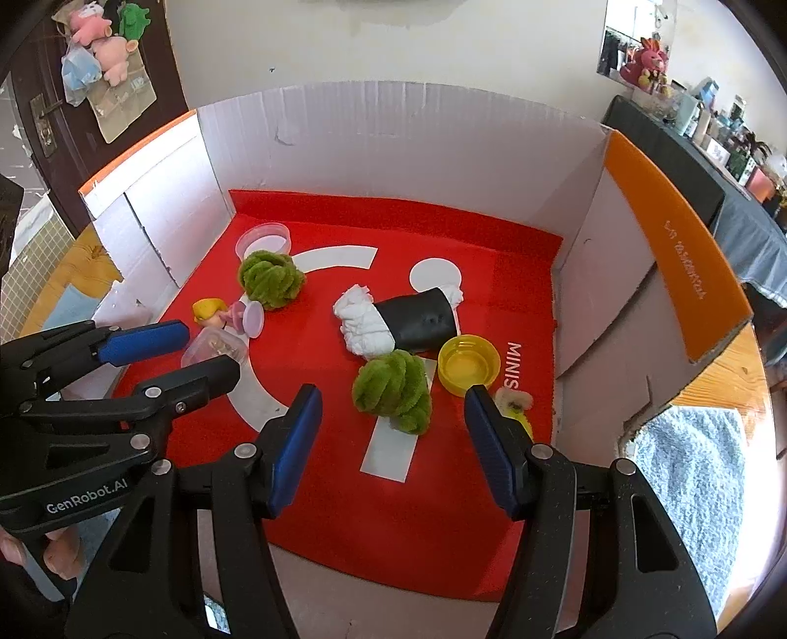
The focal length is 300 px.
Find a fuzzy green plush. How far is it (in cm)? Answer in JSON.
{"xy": [389, 387], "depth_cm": 12.0}
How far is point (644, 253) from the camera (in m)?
0.083
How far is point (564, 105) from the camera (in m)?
0.770
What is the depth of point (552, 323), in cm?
16.3
